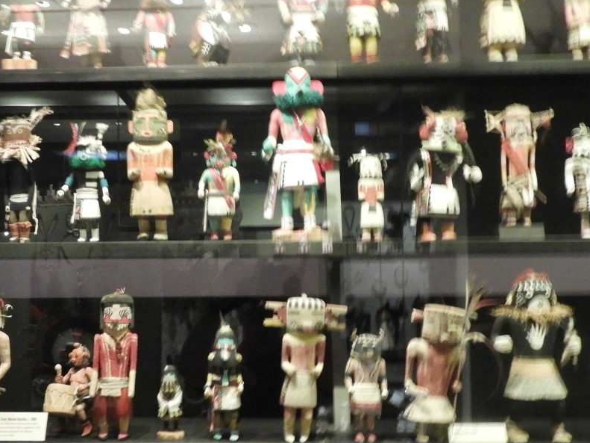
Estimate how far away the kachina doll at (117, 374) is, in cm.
159.3
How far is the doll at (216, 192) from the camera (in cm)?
166.0
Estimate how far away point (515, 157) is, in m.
1.563
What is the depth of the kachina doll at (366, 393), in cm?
153.8
